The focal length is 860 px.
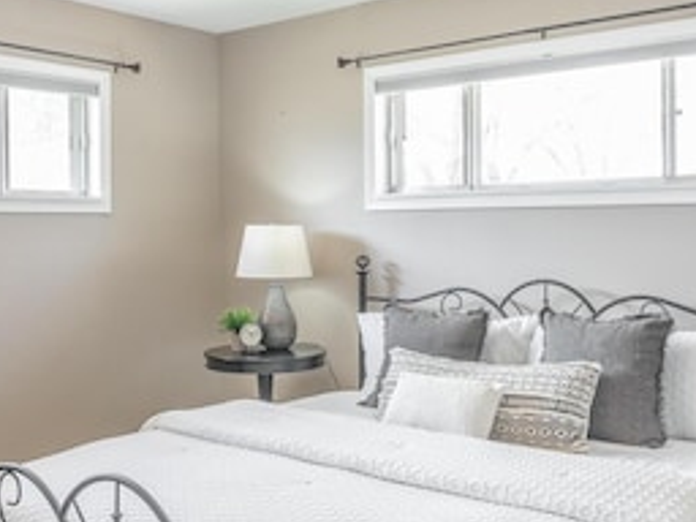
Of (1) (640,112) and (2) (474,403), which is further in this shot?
(1) (640,112)

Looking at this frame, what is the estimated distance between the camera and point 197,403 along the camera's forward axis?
5.07 meters

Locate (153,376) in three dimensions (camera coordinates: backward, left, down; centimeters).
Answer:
(-487, 109, 64)

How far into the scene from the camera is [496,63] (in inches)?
160

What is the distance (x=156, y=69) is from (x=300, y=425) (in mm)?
2557

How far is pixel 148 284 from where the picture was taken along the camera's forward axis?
483 centimetres

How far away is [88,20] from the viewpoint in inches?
176

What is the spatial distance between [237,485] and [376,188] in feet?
7.55

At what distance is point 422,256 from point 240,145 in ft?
4.72

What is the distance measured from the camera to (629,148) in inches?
149

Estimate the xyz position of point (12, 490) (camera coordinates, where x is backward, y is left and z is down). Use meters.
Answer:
(-2.73, 1.05, 0.71)

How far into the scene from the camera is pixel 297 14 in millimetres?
4773

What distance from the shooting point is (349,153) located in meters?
4.62

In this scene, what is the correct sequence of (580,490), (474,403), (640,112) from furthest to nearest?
1. (640,112)
2. (474,403)
3. (580,490)

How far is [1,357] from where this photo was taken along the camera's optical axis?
4.15 m

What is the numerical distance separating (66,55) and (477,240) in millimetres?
2290

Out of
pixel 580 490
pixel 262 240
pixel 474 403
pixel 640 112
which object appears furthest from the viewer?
pixel 262 240

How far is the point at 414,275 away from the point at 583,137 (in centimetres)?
107

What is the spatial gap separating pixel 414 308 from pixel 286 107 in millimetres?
1454

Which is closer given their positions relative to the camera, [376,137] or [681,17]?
[681,17]

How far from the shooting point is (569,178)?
3949 mm

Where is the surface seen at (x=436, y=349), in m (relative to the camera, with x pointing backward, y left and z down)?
(-3.58, -0.36, 0.36)

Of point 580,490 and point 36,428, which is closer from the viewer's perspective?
point 580,490
